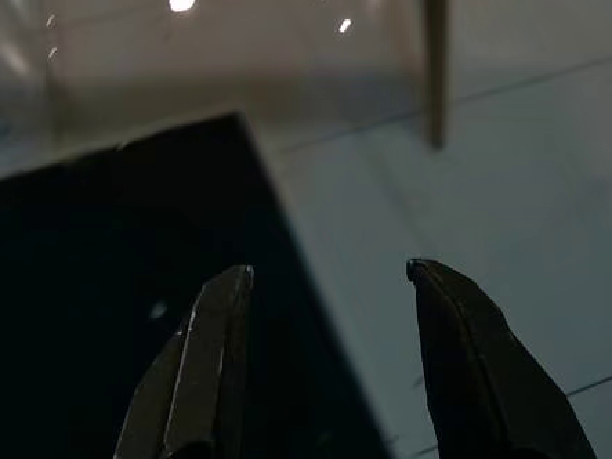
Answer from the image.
What's the z-distance of point x=427, y=25 from the camera? No need to be exact. Answer in a sentence. The distance between the lens and point x=427, y=25 is 84 cm.
Estimate the camera's range to point x=86, y=231. No need to be exact. Answer in a sentence. In this image, the depth of point x=86, y=231 is roughly 91 cm.
Give me the direct distance from point x=549, y=238 to point x=444, y=75. No need to be exact. Answer in a sentence. The distance separating point x=549, y=238 and point x=444, y=75 is roughly 31 cm.
Let me know the depth of point x=188, y=328. No need to be exact. Answer in a sentence. The photo places point x=188, y=328 at a depth of 9 cm.
distance from camera to point x=343, y=174? No need to be exact. Answer in a sentence. Point x=343, y=174 is at a depth of 97 cm.
Point x=343, y=174 and point x=427, y=25: distance? No need to be exact. Answer in a sentence. distance from point x=343, y=174 to point x=427, y=25 is roughly 28 cm
depth from camera for point x=444, y=75
No need to be exact. Answer in a sentence. In this image, the depth of point x=444, y=75 is roughly 89 cm.
